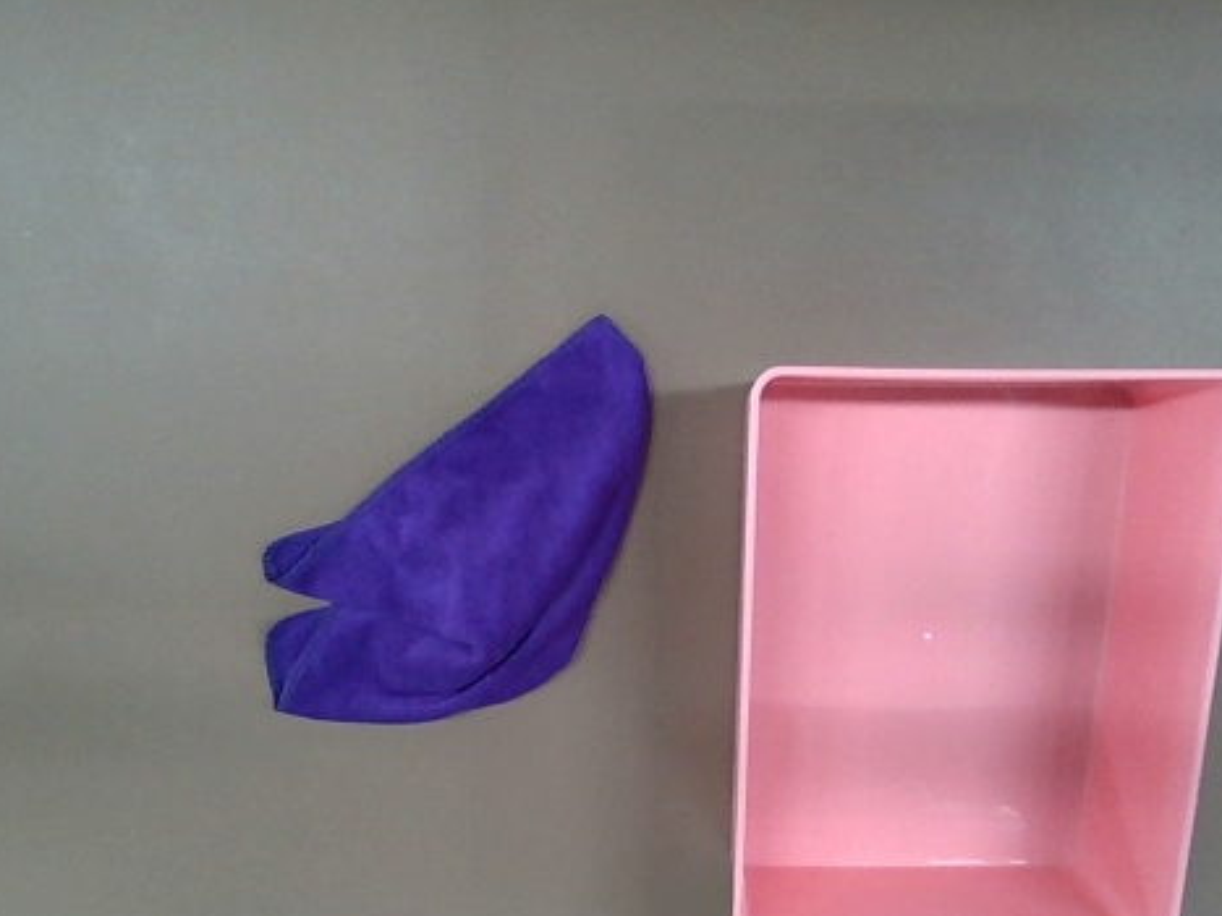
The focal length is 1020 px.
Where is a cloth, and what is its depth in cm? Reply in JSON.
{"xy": [469, 550], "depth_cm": 58.7}
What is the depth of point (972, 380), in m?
0.505
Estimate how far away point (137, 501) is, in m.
0.595
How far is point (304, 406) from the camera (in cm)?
58.2
